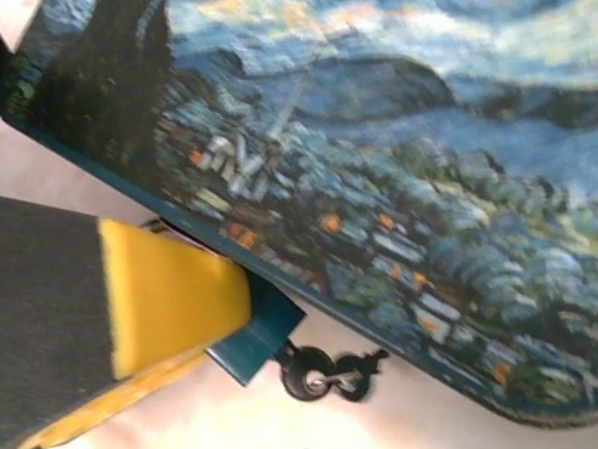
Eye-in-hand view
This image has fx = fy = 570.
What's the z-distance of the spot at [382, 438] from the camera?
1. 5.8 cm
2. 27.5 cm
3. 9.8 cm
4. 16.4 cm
4. 16.4 cm
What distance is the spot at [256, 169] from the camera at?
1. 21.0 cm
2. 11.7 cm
2. 11.7 cm
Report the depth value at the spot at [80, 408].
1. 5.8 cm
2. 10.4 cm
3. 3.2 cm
2. 10.4 cm
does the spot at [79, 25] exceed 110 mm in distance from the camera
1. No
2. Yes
2. Yes
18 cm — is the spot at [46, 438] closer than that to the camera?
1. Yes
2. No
1. Yes
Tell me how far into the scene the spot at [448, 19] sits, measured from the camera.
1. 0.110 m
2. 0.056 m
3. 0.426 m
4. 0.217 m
1. 0.110 m
